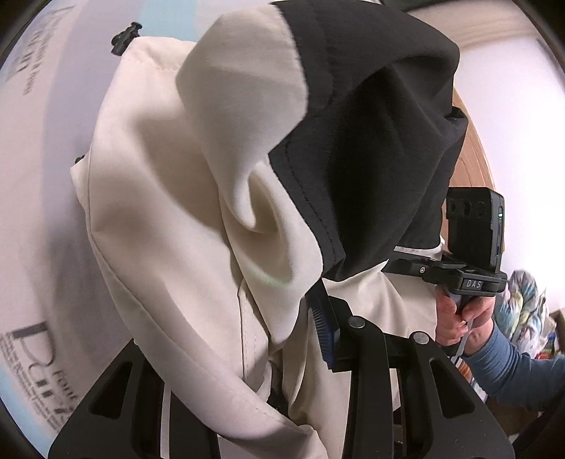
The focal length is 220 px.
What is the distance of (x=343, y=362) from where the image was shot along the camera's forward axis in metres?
0.078
